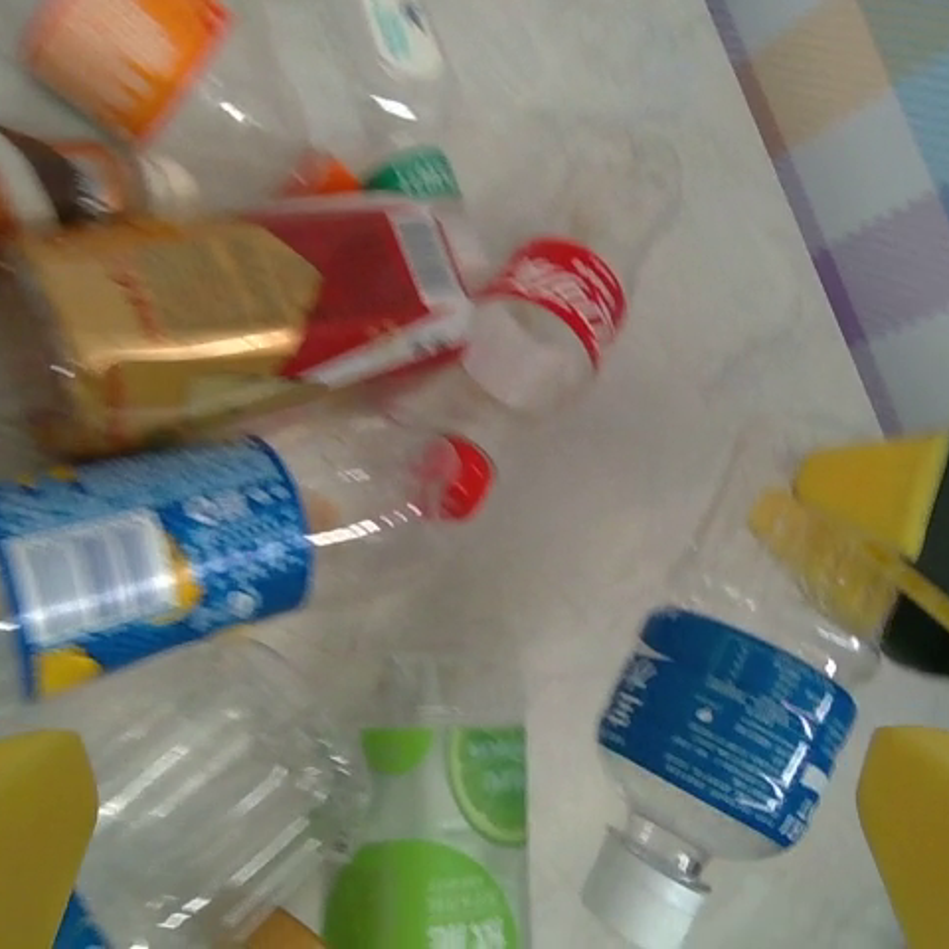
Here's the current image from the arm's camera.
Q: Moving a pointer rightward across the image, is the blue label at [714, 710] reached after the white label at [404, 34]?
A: yes
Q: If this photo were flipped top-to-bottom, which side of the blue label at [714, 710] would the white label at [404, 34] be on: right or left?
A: left
